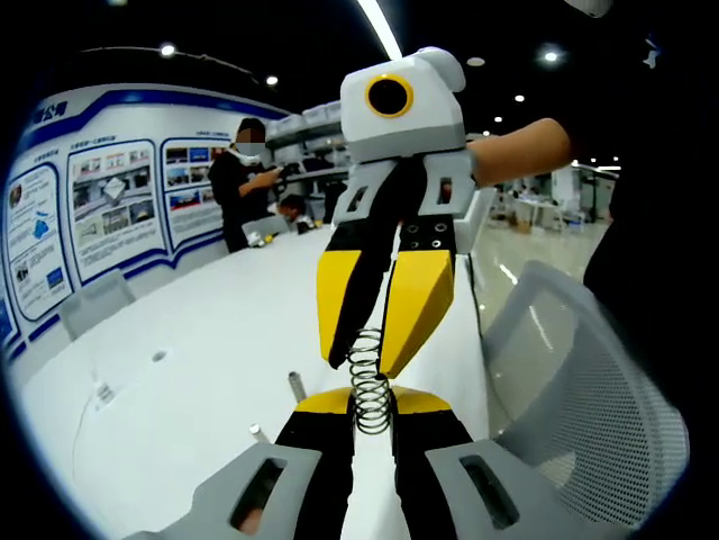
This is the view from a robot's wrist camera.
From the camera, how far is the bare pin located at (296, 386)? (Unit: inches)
10.2
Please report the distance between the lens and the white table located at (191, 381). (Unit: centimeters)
29.4
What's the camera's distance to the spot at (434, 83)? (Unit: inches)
3.8
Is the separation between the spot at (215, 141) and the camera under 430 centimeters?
Yes.
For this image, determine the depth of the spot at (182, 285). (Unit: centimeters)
77.0
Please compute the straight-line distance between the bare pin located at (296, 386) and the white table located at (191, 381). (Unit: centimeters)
21.8
